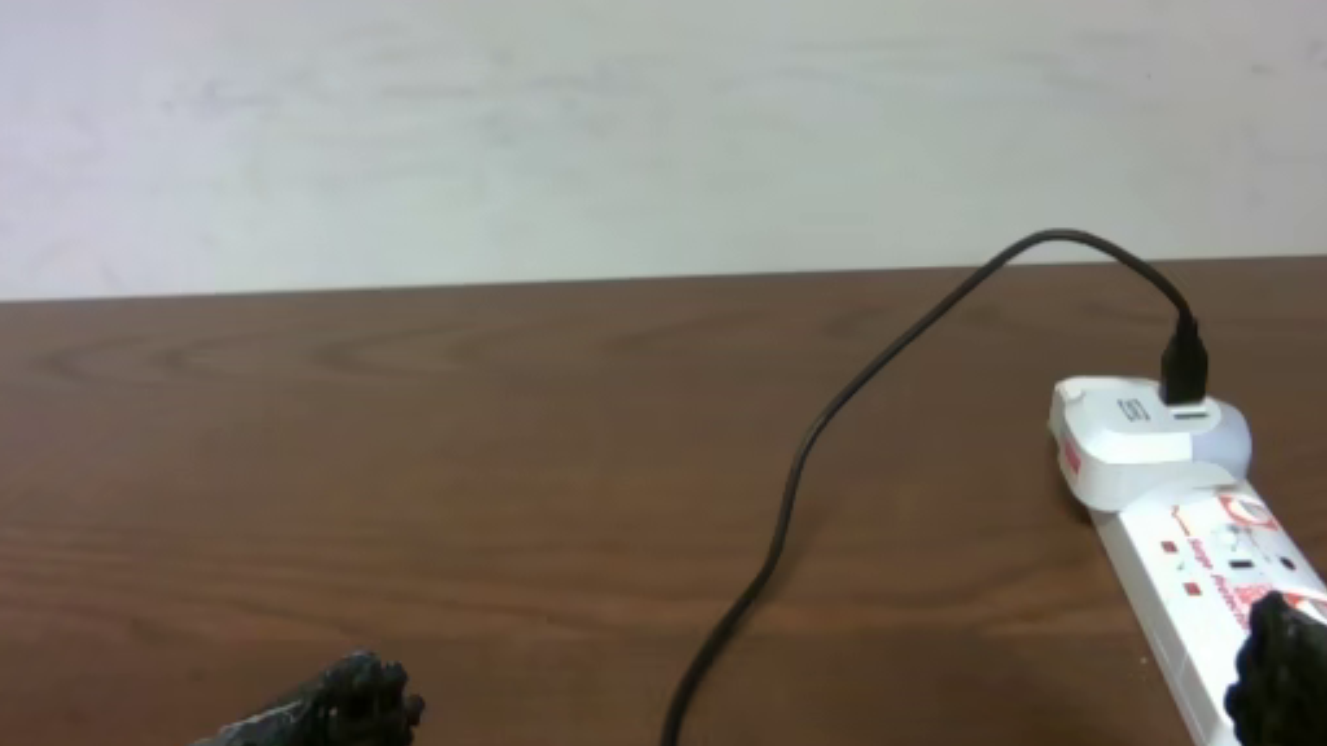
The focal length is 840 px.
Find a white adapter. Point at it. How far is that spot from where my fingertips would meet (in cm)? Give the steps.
Where the fingertips would meet: pixel (786, 706), depth ≈ 9.5 cm
White adapter: pixel (1154, 457), depth ≈ 32.4 cm
Forward = object depth - fingertip depth = 32.4 - 9.5 = 22.9 cm
Right of the fingertips ≈ 14.2 cm
Down from the fingertips ≈ -1.2 cm
Total distance = √(forward² + right² + down²) = √(22.9² + 14.2² + (-1.2)²) = 27.0 cm
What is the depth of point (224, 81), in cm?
56.2
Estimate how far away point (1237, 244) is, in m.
0.605
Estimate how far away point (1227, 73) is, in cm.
54.6
